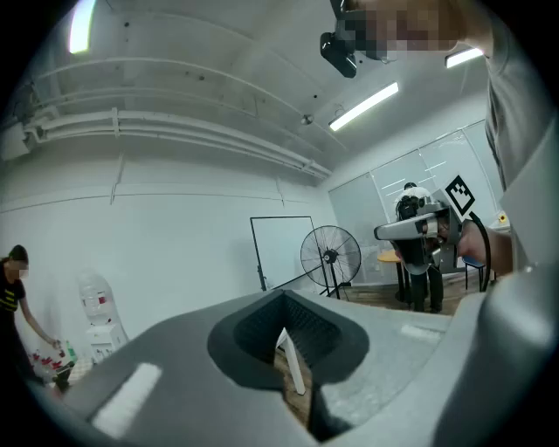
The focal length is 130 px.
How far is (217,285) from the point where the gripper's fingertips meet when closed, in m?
1.53

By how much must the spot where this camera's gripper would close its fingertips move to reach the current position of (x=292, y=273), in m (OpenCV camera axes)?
(0.147, 0.590, 1.523)

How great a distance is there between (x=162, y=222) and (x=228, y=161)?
4.230ft

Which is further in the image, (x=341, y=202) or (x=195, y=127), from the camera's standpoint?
(x=341, y=202)

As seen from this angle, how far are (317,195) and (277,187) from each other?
4.166 feet

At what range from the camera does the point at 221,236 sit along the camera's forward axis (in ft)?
4.95

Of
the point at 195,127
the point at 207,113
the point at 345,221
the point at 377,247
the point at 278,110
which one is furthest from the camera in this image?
the point at 345,221

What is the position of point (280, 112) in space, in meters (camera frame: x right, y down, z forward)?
(0.012, -2.106, 2.033)

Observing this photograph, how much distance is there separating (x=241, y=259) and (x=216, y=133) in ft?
5.18

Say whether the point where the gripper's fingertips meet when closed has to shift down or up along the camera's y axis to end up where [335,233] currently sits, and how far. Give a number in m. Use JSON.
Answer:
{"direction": "down", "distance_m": 0.060}

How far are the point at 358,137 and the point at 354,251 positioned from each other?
2.59 meters

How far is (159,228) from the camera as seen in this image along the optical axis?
1.09 metres

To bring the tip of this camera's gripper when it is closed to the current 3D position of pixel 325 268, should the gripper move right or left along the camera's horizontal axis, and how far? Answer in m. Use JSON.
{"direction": "right", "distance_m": 0.576}

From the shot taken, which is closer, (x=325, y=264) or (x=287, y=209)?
(x=325, y=264)

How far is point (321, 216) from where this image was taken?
118.70 inches

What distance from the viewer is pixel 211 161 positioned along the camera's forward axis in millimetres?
1684

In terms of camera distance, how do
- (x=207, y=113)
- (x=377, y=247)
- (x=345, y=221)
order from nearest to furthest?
(x=207, y=113), (x=377, y=247), (x=345, y=221)

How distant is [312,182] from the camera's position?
3177 mm

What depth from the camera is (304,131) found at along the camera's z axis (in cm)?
248.4

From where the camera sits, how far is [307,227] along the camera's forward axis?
2.07 meters

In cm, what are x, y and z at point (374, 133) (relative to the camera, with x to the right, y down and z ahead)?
(198.6, -192.5, 209.7)

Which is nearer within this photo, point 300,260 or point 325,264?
point 325,264

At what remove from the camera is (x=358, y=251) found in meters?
1.34

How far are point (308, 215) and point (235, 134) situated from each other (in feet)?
6.47

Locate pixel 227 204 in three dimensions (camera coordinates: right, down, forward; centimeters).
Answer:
(-69.8, -25.7, 166.7)

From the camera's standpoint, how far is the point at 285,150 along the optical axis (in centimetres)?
184.7

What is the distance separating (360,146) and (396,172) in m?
0.97
